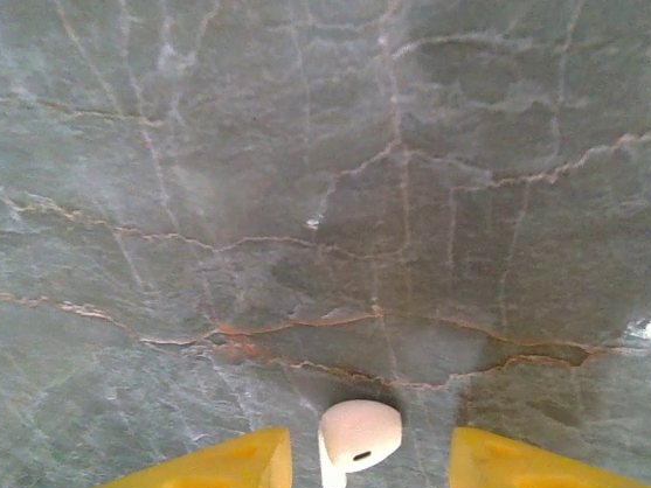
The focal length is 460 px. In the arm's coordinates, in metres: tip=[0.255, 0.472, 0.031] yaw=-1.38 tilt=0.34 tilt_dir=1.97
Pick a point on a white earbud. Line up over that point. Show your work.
White earbud: pixel (358, 431)
Going straight down, the gripper lands at: (371, 448)
Error right in the image ≈ -0.002 m
Error up in the image ≈ 0.004 m
Image right, in the arm's axes = (cos(yaw), sin(yaw)) = (cos(-1.38), sin(-1.38)) = (0.190, -0.982)
Image up, in the arm's axes = (-sin(yaw), cos(yaw)) = (0.982, 0.190)
Move = error right × image right + error up × image up = -0.002 × (0.190, -0.982) + 0.004 × (0.982, 0.190) = (0.004, 0.003) m
Target = tip + move = (0.255, 0.472) + (0.004, 0.003) = (0.259, 0.475) m
Distance to move = √(0.004² + 0.003²) = 0.005 m
Already lined up (within 0.02 m)? 0.005 < 0.02, so yes
